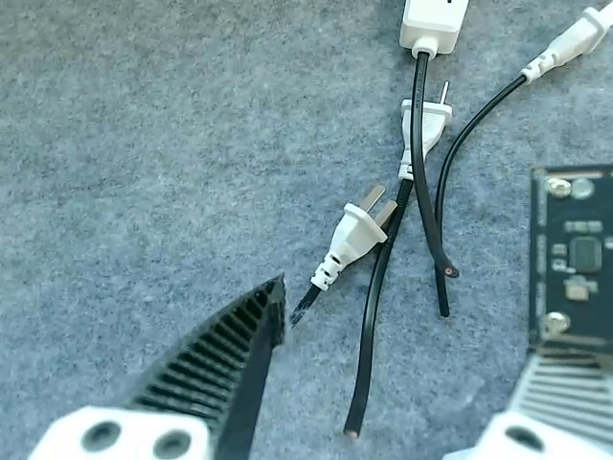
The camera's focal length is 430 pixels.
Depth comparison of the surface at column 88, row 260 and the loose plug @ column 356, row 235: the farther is the surface at column 88, row 260.
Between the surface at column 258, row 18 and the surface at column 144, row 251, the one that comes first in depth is the surface at column 144, row 251.
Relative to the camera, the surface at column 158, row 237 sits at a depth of 0.247 m.
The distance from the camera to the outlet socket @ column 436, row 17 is 0.245 m.
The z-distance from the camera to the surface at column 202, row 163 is 0.259 m.
